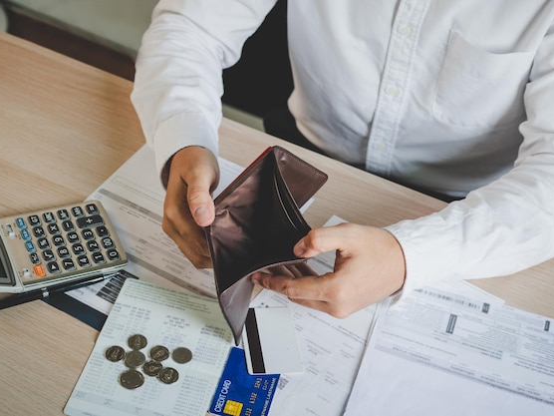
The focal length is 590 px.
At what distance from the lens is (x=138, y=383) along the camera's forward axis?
654 millimetres

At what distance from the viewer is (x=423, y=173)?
3.63 ft

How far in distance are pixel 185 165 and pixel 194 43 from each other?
0.28 meters

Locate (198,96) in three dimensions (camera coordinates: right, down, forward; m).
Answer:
(-0.12, -0.17, 0.90)

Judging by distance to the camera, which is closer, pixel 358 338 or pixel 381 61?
pixel 358 338

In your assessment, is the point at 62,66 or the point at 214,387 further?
the point at 62,66

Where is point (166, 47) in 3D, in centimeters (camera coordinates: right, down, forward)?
(-18, -26, 95)

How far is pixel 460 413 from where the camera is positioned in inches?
26.4

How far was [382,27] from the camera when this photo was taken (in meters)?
0.93

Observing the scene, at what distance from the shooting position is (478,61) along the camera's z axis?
888mm

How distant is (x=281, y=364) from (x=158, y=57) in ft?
1.75

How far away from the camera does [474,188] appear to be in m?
1.11

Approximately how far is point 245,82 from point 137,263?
85 cm

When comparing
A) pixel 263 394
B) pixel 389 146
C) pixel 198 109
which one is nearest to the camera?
pixel 263 394

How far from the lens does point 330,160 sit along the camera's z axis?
915 millimetres

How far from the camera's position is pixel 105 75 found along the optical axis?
1.03 m

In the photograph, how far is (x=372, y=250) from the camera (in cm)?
72

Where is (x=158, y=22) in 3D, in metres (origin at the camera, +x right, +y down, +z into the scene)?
(-0.20, -0.31, 0.99)

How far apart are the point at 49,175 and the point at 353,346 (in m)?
0.49

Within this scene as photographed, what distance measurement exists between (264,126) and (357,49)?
0.41 metres

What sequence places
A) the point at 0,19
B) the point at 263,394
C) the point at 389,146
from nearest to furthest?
the point at 263,394 < the point at 389,146 < the point at 0,19

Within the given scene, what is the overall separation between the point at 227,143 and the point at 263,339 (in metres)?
0.35
